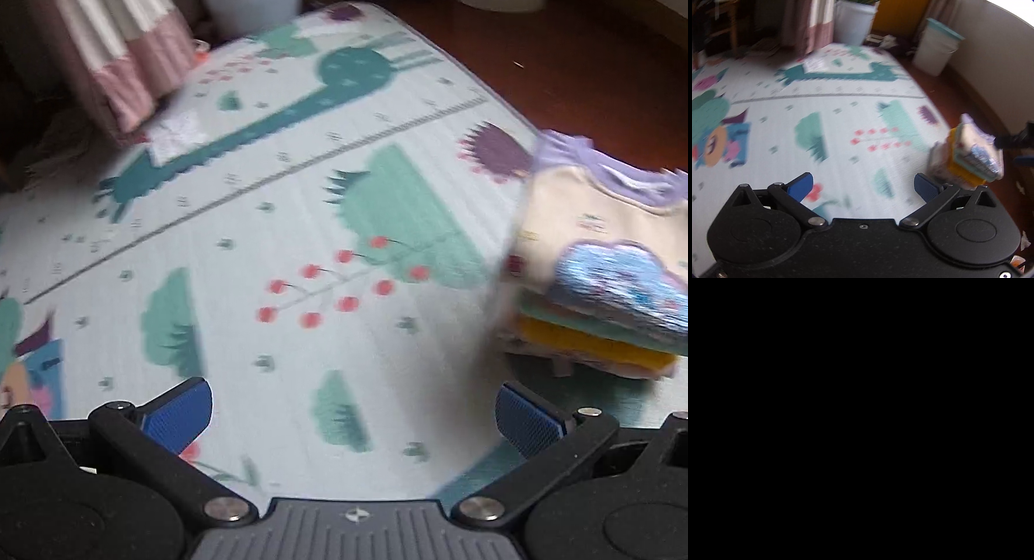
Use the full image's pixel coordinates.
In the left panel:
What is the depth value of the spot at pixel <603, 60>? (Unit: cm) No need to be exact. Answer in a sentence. From the lens, the spot at pixel <603, 60> is about 78 centimetres away.
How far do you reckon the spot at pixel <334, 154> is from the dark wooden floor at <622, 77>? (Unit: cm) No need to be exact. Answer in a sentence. The dark wooden floor at <622, 77> lies at a distance from the spot at pixel <334, 154> of about 67 centimetres.
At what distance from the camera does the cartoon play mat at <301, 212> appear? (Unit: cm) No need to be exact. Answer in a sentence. The cartoon play mat at <301, 212> is at a depth of 67 centimetres.
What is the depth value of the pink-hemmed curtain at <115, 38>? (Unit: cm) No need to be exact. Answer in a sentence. Seen from the camera, the pink-hemmed curtain at <115, 38> lies at a depth of 68 centimetres.
